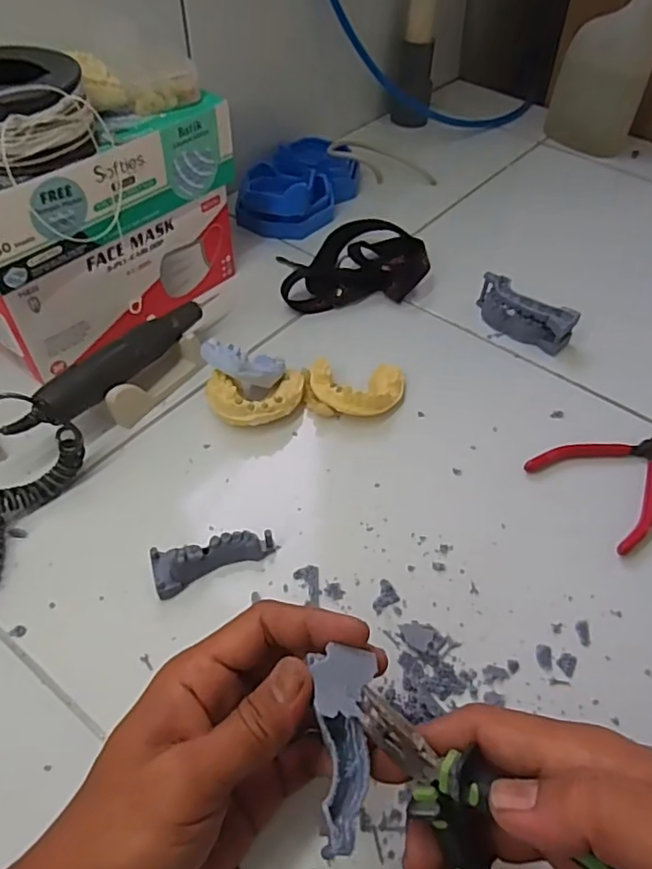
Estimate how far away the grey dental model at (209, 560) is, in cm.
34.9
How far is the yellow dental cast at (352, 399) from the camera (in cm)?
44.3
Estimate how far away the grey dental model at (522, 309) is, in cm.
50.6
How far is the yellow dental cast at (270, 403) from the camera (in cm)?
42.8
